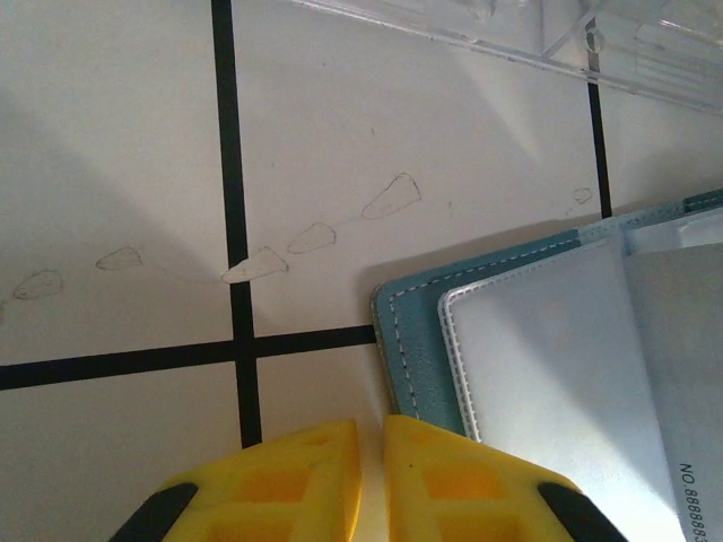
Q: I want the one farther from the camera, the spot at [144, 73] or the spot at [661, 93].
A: spot at [661, 93]
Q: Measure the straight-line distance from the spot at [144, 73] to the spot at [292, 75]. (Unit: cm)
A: 2.9
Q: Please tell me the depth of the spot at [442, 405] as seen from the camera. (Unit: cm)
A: 9.8
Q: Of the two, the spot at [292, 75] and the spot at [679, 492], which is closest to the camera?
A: spot at [292, 75]
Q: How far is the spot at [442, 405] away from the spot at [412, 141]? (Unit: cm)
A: 6.0
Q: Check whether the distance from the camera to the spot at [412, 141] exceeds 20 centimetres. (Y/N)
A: N.
